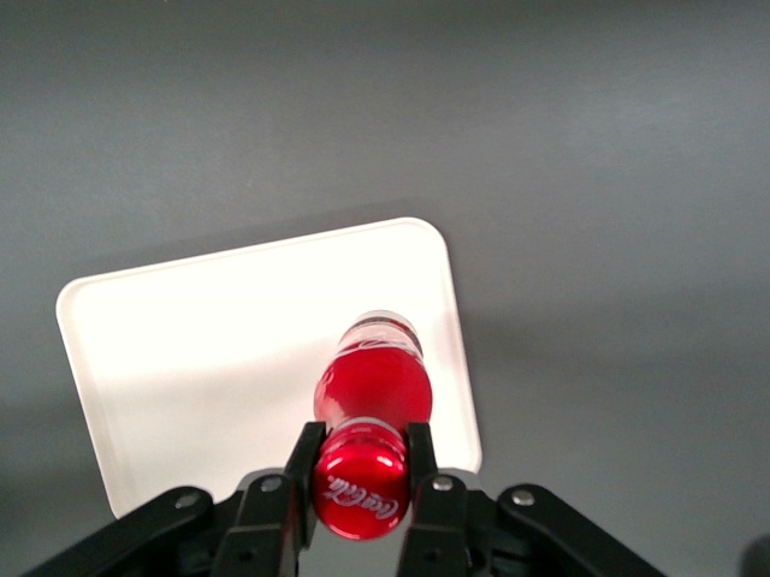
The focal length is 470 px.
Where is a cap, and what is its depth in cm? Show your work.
Position in the image: (362, 474)
Endpoints: (360, 418), (360, 539)
Apparent size = 539 - 418 = 121 px
Physical size ≈ 3.1 cm
Distance = focal length × physical size / apparent size = 470 × 3.1 / 121 = 12.0 cm
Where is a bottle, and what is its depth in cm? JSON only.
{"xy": [373, 391], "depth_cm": 15.8}
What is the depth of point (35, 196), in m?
0.404
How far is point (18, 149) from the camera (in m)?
0.400
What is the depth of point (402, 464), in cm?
12.2
